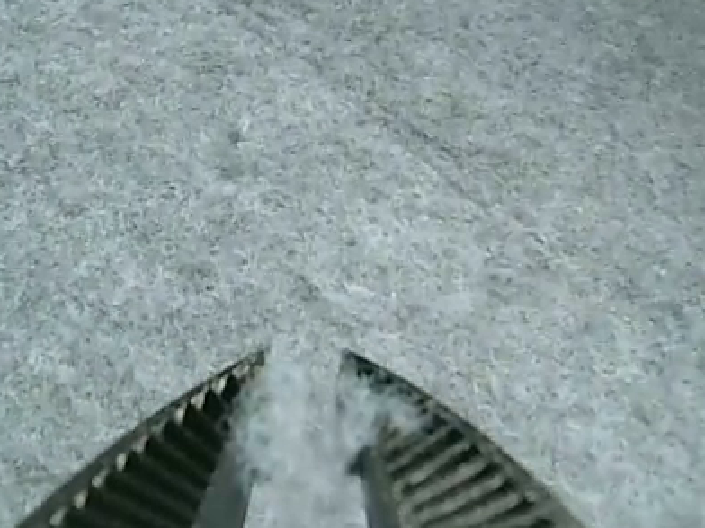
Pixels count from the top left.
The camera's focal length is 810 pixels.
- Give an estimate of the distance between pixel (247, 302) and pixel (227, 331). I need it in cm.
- Around 0.9cm.
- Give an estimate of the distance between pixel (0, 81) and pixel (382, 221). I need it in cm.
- Around 11.6cm.
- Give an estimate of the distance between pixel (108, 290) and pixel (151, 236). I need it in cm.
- Around 1.9cm.
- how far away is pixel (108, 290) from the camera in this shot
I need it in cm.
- Around 20.0cm.
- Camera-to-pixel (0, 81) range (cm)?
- Around 22.8cm.
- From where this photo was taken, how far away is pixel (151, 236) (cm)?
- Around 20.9cm.
